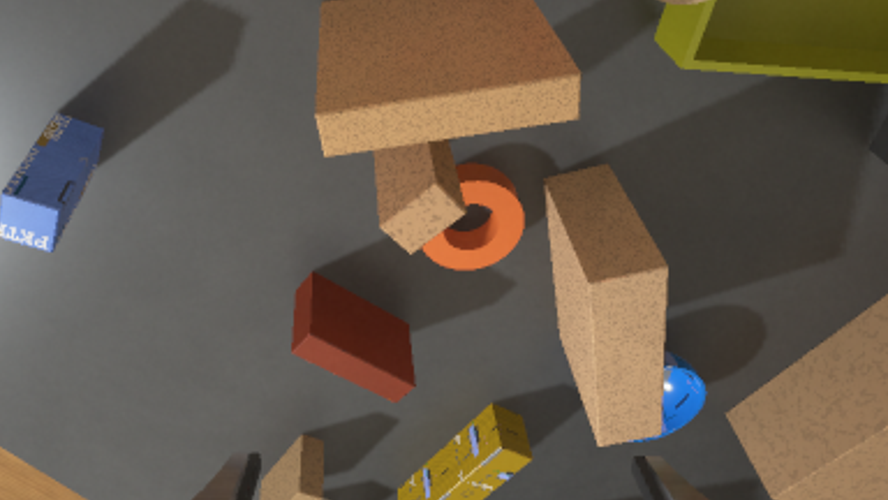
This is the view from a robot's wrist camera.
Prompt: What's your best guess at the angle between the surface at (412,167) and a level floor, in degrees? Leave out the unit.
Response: 90

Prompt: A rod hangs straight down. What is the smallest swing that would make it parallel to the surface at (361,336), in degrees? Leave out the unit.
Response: 0

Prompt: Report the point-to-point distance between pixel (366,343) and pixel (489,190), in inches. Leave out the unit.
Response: 5

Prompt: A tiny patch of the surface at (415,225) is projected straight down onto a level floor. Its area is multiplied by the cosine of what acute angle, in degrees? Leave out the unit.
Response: 0

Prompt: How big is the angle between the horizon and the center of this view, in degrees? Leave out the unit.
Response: 53

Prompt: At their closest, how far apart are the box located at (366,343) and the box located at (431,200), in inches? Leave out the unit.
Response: 3

